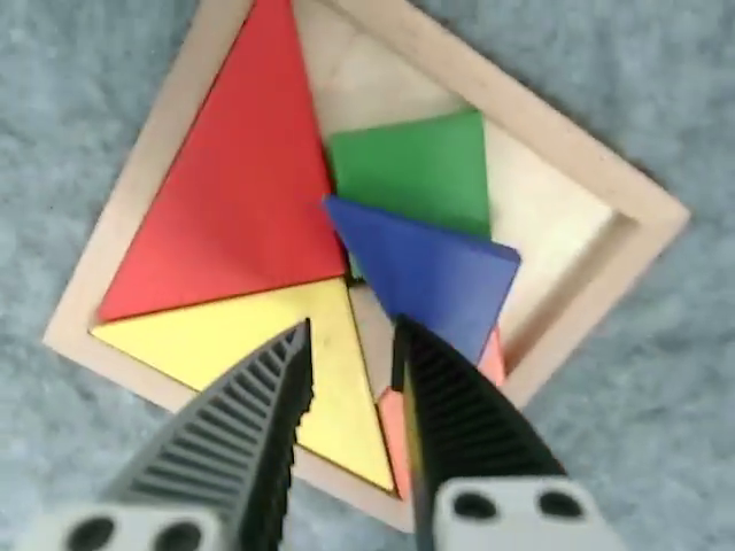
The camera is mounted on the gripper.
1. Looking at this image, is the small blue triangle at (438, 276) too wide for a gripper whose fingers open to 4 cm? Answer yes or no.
No
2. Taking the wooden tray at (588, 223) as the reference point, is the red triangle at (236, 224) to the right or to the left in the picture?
Left
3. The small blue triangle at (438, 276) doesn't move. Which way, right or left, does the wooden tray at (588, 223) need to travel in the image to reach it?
Left
